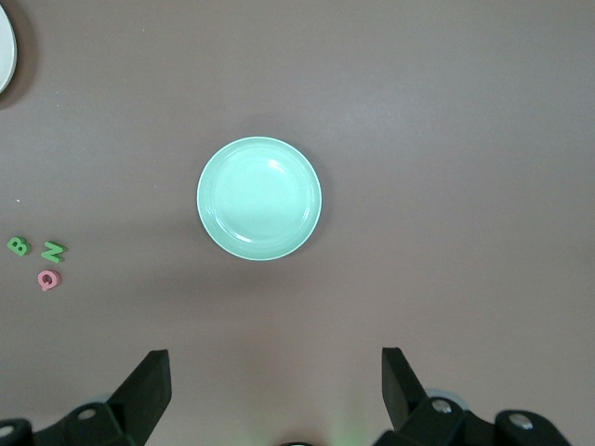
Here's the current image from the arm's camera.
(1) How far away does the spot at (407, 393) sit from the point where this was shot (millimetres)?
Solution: Roughly 114 mm from the viewpoint.
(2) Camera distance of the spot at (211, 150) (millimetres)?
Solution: Looks like 585 mm.
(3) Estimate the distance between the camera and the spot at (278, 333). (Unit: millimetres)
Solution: It's 638 mm away.
